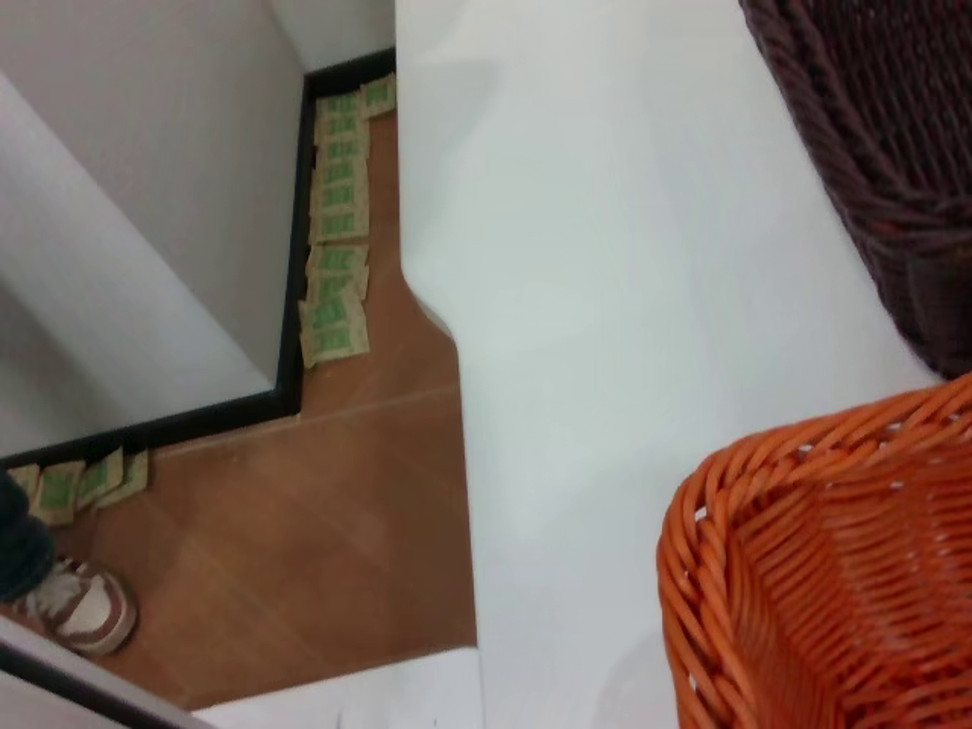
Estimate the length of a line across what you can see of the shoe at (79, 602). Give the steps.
Physical span ≈ 12.3 cm
Edges: (48, 576), (124, 640)
Span in pixels = √((124 − 48)² + (640 − 576)²) = 99 px
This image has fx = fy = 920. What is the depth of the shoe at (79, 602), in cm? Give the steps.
Depth = focal length × physical span / span in pixels = 920 × 12.3 / 99 = 114.3 cm
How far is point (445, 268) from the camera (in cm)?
41.0
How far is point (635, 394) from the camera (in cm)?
34.4
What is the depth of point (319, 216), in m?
1.615
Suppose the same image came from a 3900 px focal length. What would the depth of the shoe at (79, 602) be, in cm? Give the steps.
Depth = focal length × physical span / span in pixels = 3900 × 12.3 / 99 = 484.5 cm
